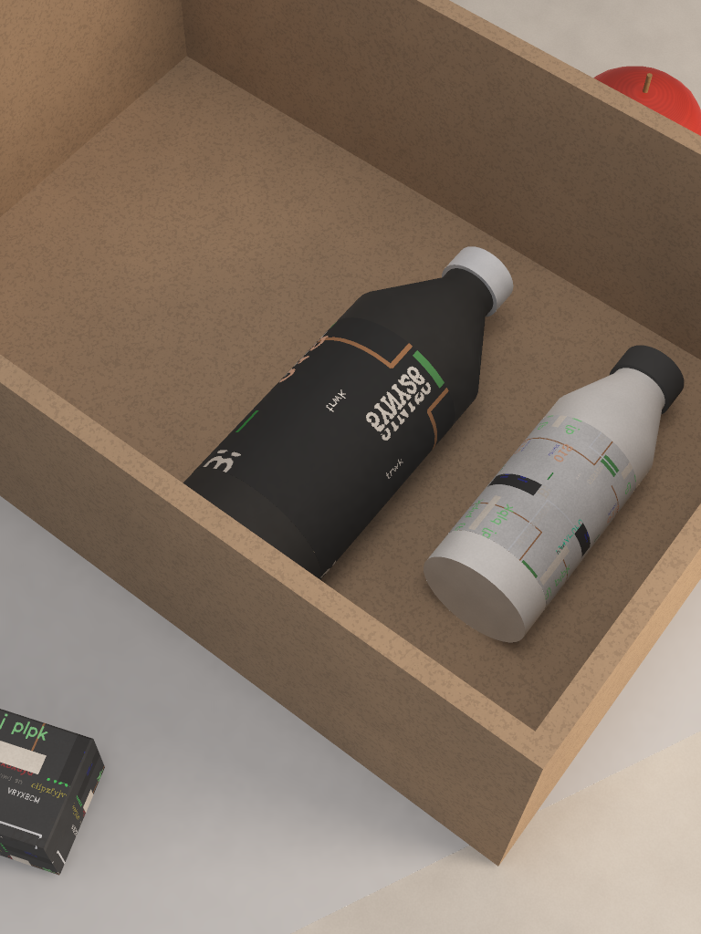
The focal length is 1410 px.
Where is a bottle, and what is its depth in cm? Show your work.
Location: (554, 498)
Endpoints: (459, 618), (668, 357)
Apparent size = sqrt((668 - 459)^2 + (618 - 357)^2) = 334 px
Real size ≈ 14.6 cm
Depth = focal length * real size / apparent size = 1410 * 14.6 / 334 = 61.6 cm
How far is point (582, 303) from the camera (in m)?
0.674
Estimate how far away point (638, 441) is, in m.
0.585
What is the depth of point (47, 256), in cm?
68.0
